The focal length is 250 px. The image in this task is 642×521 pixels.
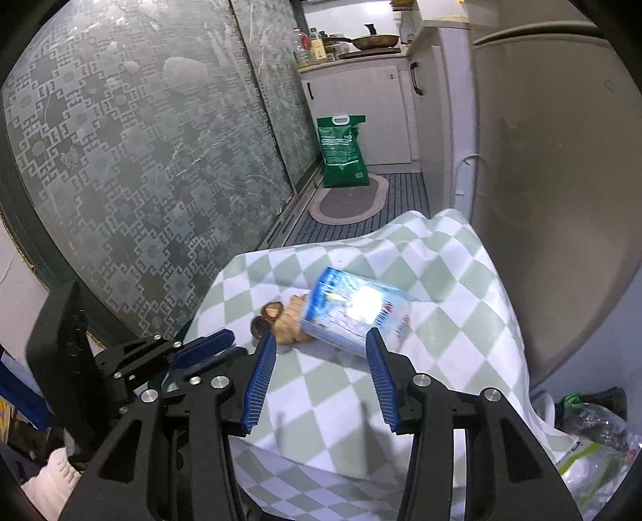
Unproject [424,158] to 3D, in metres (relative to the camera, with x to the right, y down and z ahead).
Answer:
(0.462, -0.498, 0.939)

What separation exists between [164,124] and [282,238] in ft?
2.145

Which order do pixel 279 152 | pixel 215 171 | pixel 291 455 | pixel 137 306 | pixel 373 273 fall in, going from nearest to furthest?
pixel 291 455 → pixel 373 273 → pixel 137 306 → pixel 215 171 → pixel 279 152

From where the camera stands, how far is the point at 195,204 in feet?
1.901

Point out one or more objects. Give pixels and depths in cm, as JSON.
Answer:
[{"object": "frosted patterned sliding door", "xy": [133, 160], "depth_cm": 37.8}, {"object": "blue-and-white packet", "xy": [353, 315], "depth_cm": 16.9}]

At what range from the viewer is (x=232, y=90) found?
63.4cm

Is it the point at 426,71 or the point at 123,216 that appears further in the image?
the point at 426,71

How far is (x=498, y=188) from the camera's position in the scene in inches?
12.50

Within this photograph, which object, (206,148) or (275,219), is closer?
(206,148)

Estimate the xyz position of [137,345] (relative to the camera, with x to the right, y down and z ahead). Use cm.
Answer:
(-17.0, 7.0, 17.5)

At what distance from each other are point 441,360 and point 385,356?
7.9 cm

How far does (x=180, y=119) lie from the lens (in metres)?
0.477

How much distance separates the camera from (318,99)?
113.7cm

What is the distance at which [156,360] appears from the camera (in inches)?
6.04

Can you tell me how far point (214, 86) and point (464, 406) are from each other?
88.1 centimetres

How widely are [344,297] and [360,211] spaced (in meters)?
1.006

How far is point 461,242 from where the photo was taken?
0.669ft

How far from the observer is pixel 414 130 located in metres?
1.128
